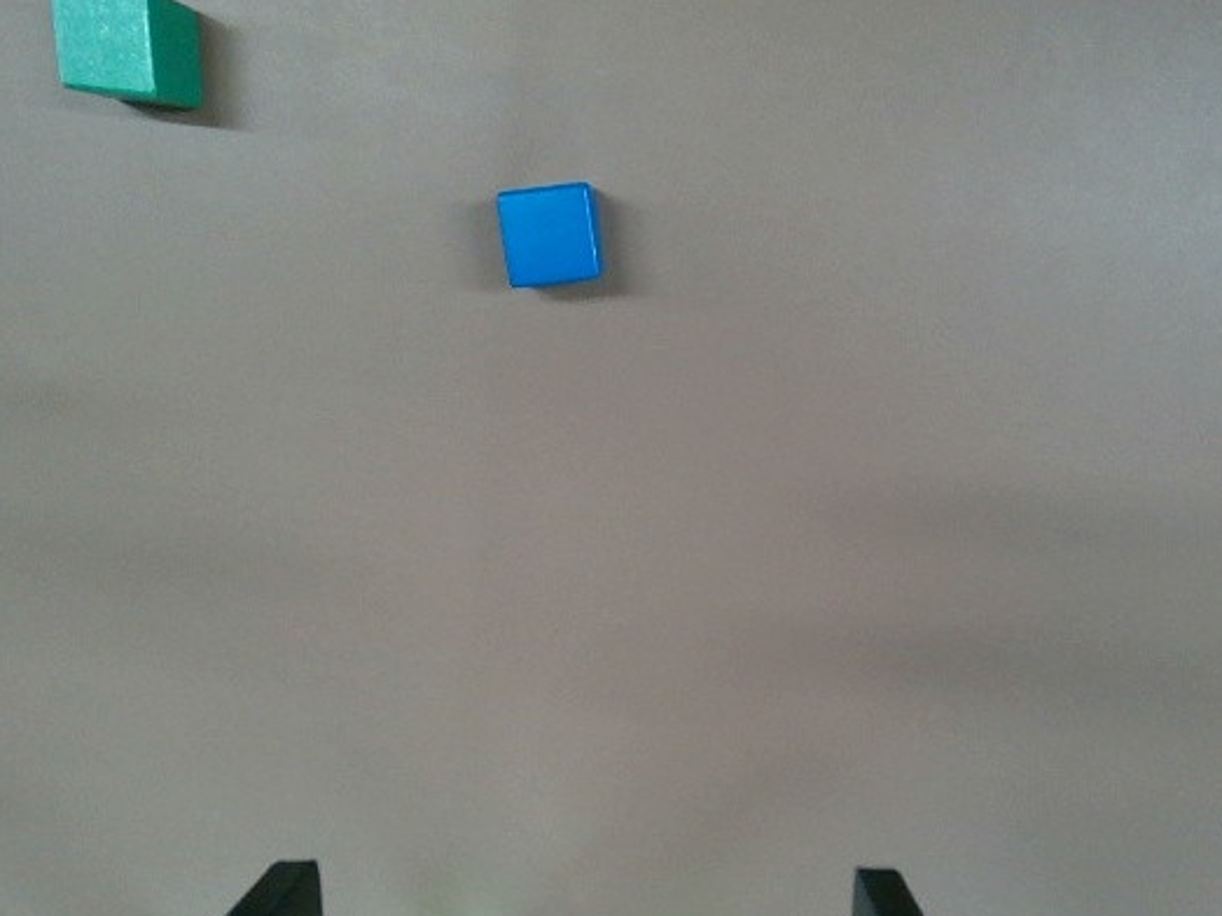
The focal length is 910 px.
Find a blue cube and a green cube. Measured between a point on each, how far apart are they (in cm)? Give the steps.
Blue cube: pixel (550, 227), depth ≈ 48.1 cm
Green cube: pixel (129, 47), depth ≈ 45.1 cm
Difference across the image ≈ 22.4 cm
Depth difference = 48.1 − 45.1 = 3.0 cm
Straight-line distance = √(difference across the image² + depth difference²) = √(22.4² + 3.0²) = 22.6 cm
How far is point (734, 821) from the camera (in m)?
0.668
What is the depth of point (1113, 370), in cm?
55.3
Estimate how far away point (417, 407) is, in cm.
56.5
